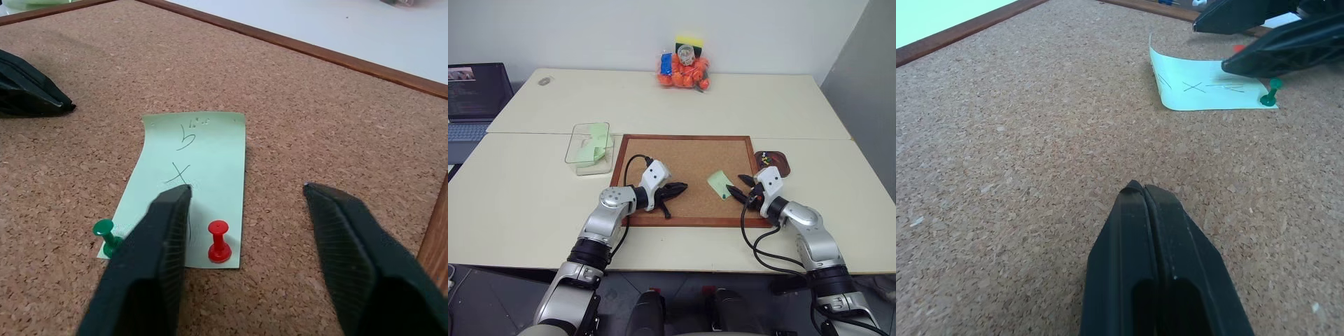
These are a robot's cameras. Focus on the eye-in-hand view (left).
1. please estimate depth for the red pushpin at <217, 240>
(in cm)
9 cm
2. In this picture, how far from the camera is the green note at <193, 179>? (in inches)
5 in
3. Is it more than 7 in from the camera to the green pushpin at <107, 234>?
No
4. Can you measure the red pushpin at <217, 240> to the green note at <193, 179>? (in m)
0.04 m
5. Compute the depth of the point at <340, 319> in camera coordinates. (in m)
0.08 m
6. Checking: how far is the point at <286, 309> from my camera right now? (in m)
0.08 m
